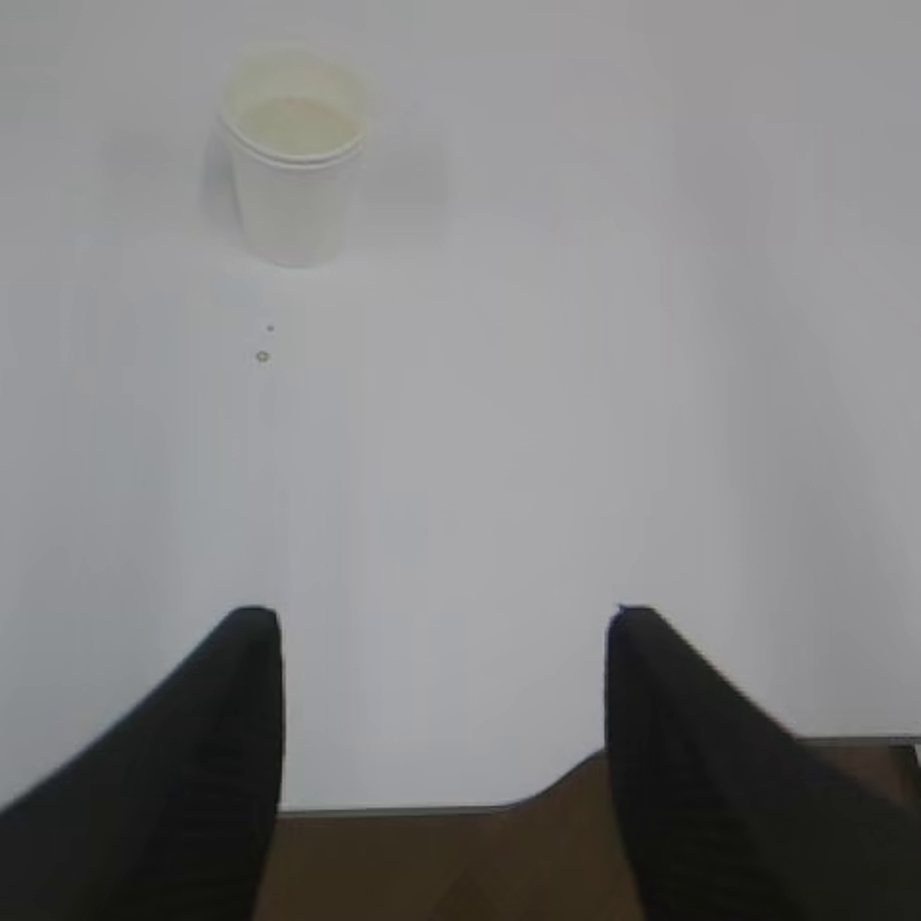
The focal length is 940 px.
Question: How far forward is the cup at <294, 156>, measured from the fingertips along where the gripper points in centimetres? Answer in a sentence.
Answer: It's 34.1 cm.

Question: Lateral offset, tool tip to the cup at <294, 156> in centimetres? Tell me briefly.
Answer: Just about 6.5 cm to the left.

Question: From the camera's perspective on the wrist, up or down to point at the cup at <294, 156>? Answer in a sentence.
Answer: Go up to aim at the cup at <294, 156>.

